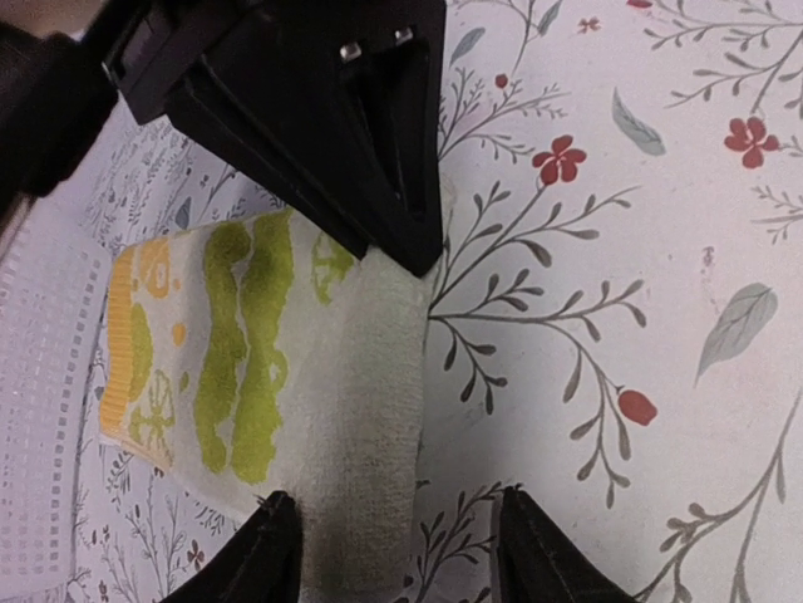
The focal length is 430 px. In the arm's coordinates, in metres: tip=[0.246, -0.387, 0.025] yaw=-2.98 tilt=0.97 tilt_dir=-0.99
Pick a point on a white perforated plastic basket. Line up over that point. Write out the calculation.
White perforated plastic basket: at (54, 269)
Spot straight below the gripper: (403, 511)
Gap right in the picture ≈ -0.271 m
Gap up in the picture ≈ 0.124 m
Picture right, in the arm's axes = (cos(yaw), sin(yaw)) = (cos(-2.98), sin(-2.98)) = (-0.987, -0.161)
Picture up, in the arm's axes = (-sin(yaw), cos(yaw)) = (0.161, -0.987)
Move = gap right * picture right + gap up * picture up = -0.271 * (-0.987, -0.161) + 0.124 * (0.161, -0.987) = (0.287, -0.079) m
Goal = tip + move = (0.246, -0.387) + (0.287, -0.079) = (0.533, -0.466) m
Distance to move = sqrt(0.287^2 + (-0.079)^2) = 0.298 m
Lined up to begin with (within 0.02 m)? 0.298 >= 0.02, so no
